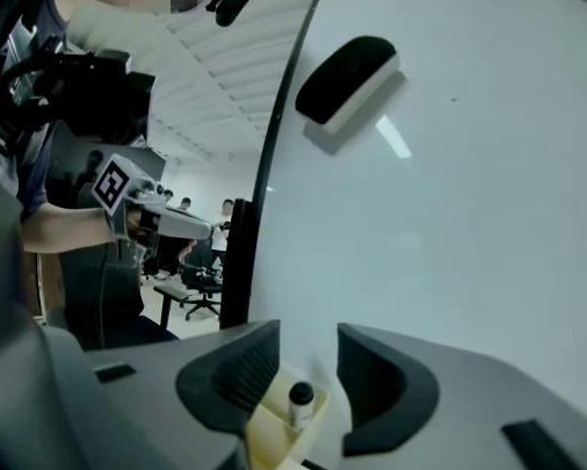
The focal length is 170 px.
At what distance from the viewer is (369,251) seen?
0.13m

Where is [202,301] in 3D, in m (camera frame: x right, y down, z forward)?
(-1.228, 0.876, 2.148)

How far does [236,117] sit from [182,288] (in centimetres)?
314.0

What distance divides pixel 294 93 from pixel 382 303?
0.860 feet

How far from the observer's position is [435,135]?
0.10 meters

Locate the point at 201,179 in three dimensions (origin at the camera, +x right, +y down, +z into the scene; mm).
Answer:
(-2164, -1286, 3779)

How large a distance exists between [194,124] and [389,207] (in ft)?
12.91

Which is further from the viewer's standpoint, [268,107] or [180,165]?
[180,165]

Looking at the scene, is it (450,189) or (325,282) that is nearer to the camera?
(450,189)

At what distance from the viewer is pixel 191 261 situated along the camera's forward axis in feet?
7.24

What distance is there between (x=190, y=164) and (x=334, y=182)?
4.81 meters

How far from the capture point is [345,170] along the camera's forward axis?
14.5 cm

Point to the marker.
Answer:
(299, 404)

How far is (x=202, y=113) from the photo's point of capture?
8.111ft

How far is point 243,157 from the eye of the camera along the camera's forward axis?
3.63 metres

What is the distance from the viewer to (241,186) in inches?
141.91

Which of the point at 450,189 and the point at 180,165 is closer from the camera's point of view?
the point at 450,189

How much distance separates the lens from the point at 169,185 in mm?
3927
